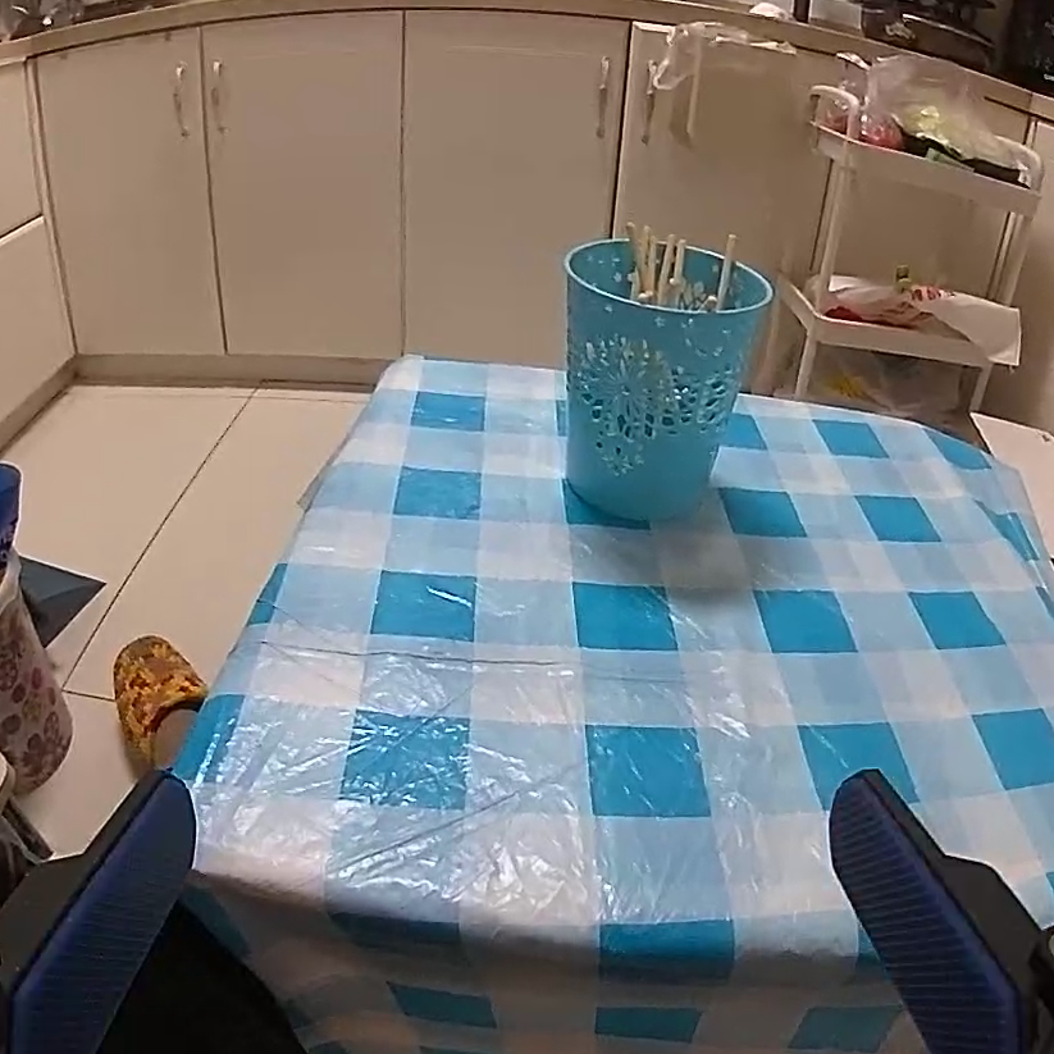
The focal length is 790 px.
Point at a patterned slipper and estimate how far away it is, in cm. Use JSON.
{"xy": [154, 680], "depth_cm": 80.5}
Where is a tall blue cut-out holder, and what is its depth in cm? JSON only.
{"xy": [652, 373], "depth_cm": 44.7}
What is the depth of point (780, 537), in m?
0.519
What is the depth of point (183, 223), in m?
1.319
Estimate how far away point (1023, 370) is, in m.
1.150
